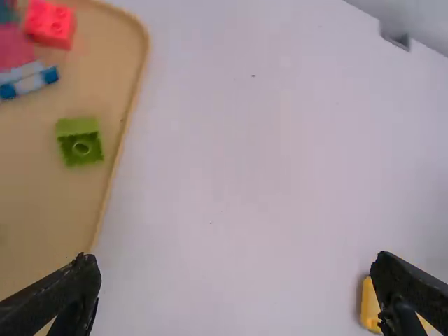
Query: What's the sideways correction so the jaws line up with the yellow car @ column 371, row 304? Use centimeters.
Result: right 15.7 centimeters
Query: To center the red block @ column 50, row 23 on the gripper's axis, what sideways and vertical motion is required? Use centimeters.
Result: left 15.8 centimeters, up 8.4 centimeters
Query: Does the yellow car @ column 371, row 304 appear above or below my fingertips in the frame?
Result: below
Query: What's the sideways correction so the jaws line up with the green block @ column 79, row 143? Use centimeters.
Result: left 12.4 centimeters
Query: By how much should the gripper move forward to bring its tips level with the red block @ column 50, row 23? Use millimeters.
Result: 200 millimeters
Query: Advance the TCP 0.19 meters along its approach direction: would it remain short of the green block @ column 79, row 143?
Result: no
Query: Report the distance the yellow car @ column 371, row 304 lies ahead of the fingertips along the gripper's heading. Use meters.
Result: 0.136 meters
